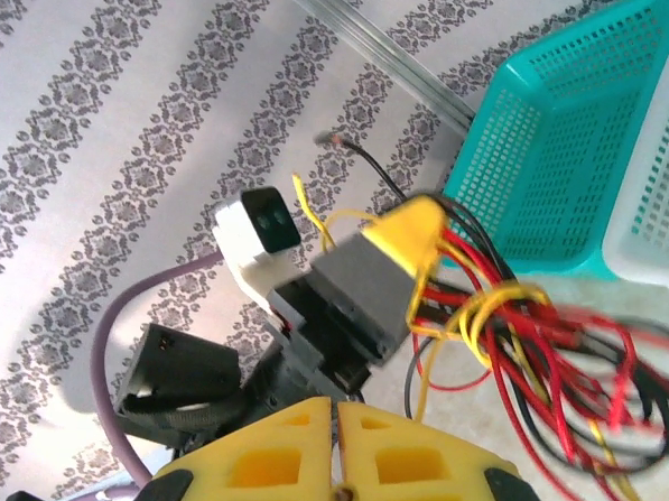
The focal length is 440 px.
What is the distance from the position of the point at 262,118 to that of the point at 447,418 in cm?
55.4

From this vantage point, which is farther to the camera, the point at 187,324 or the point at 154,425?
the point at 187,324

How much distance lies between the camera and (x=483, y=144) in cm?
65.6

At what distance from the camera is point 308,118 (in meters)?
0.792

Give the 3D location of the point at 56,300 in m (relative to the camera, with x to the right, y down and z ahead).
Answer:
(-0.406, 0.074, 0.632)

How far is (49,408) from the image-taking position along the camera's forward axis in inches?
24.99

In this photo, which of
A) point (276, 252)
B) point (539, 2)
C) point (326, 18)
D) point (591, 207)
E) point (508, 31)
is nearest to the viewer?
point (276, 252)

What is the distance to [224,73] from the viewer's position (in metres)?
0.724

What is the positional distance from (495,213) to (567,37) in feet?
0.816

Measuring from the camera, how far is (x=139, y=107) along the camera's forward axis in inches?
26.37

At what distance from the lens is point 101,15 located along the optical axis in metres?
0.642

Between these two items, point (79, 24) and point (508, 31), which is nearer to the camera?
point (79, 24)

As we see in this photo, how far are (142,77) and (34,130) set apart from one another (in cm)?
17.1

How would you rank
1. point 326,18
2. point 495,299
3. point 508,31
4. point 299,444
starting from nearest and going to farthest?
point 299,444 < point 495,299 < point 508,31 < point 326,18

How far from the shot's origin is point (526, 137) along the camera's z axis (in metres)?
0.677

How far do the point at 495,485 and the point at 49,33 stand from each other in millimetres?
777

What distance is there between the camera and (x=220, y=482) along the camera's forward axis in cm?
6.1

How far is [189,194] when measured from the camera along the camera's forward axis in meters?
0.709

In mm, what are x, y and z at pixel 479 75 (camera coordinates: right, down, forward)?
(264, -319, 808)

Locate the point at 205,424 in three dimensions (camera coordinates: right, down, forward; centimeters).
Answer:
(-7.6, 10.2, 25.5)

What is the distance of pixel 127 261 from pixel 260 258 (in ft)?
1.659

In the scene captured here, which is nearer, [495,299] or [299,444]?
[299,444]

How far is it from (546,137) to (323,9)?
437 millimetres
